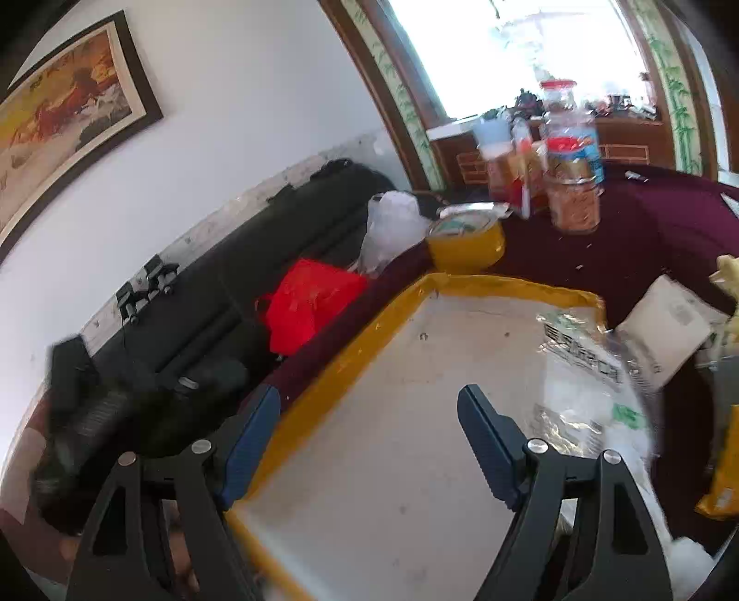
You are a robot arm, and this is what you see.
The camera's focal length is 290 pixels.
1. Given point <199, 224> and point <389, 328>, return the one closer to the camera.
A: point <199, 224>
B: point <389, 328>
B
2. How far does point <526, 458> lie from the point of view of this shot?
A: 7 cm
B: 4 cm
C: 2 cm
D: 11 cm
A
3. What is the true 3D distance from point <590, 323> to point <385, 183>?
A: 64 cm
B: 134 cm
B
4. Okay, point <132, 217> versus point <314, 403>: which one's closer to the camera?
A: point <314, 403>
B: point <132, 217>
A
